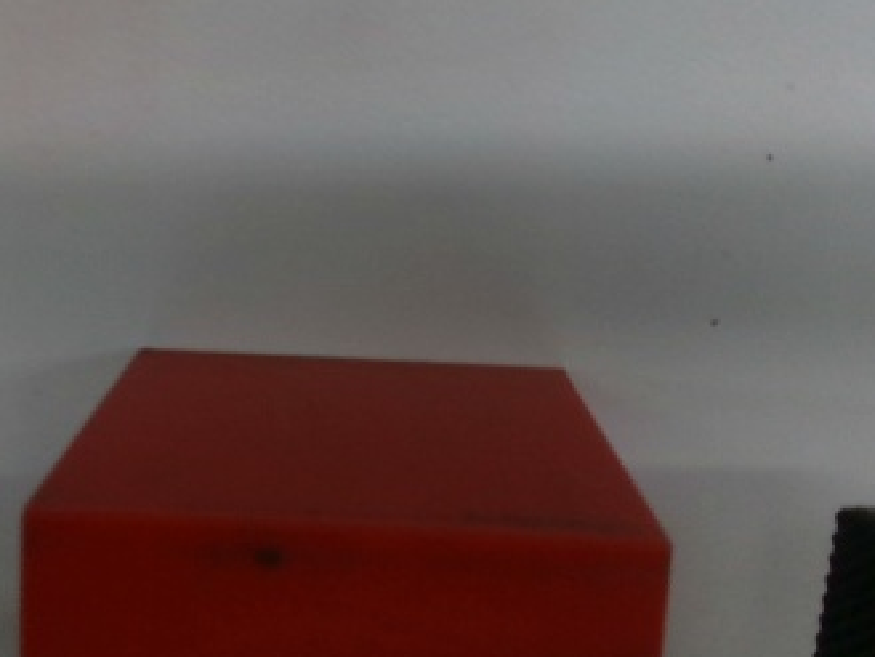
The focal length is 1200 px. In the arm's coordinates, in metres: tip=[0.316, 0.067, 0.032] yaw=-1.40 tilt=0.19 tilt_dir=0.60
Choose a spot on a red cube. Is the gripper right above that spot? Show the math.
Red cube: pixel (347, 562)
Spot straight below the gripper: (365, 599)
Gap right in the image ≈ -0.001 m
Gap up in the image ≈ 0.010 m
Image right, in the arm's axes = (cos(yaw), sin(yaw)) = (cos(-1.40), sin(-1.40)) = (0.170, -0.985)
Image up, in the arm's axes = (-sin(yaw), cos(yaw)) = (0.985, 0.170)
Move = gap right × image right + gap up × image up = -0.001 × (0.170, -0.985) + 0.010 × (0.985, 0.170) = (0.010, 0.003) m
New position = tip + move = (0.316, 0.067) + (0.010, 0.003) = (0.326, 0.070) m
Length of the move = √(0.010² + 0.003²) = 0.010 m
Lined up (within 0.02 m)? 0.010 < 0.02, so yes
